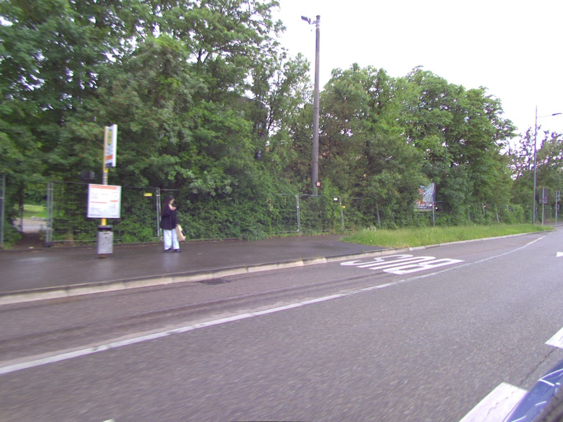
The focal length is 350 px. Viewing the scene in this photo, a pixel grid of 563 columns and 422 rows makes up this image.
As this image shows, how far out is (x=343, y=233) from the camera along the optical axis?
18907 millimetres

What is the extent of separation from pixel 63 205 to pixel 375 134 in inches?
746

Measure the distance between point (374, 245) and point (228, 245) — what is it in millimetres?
5738

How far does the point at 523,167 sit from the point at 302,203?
4320 centimetres

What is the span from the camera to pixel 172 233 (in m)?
10.6

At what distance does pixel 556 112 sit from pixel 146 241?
34072 mm

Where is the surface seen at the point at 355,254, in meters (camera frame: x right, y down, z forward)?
(2.47, 1.41, 11.76)

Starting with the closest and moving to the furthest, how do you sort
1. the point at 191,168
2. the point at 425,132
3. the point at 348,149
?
the point at 191,168 < the point at 348,149 < the point at 425,132

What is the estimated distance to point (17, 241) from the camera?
10.9m

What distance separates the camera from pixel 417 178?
72.5 ft

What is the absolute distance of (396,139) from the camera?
905 inches

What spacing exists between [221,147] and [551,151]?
149 feet

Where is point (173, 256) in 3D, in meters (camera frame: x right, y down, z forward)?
(-3.14, 1.27, 10.03)

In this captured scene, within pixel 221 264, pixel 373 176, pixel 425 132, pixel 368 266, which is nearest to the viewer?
pixel 221 264

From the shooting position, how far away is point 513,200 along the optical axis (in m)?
39.2

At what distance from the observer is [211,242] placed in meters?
13.1

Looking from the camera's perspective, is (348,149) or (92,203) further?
(348,149)

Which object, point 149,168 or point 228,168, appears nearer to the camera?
point 149,168

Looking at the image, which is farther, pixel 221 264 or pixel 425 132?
pixel 425 132

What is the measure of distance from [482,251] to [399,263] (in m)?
5.24

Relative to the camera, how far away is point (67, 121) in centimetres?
1002

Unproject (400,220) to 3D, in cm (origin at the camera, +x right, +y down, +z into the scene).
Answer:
(765, 57, 2289)

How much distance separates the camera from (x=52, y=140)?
1152cm
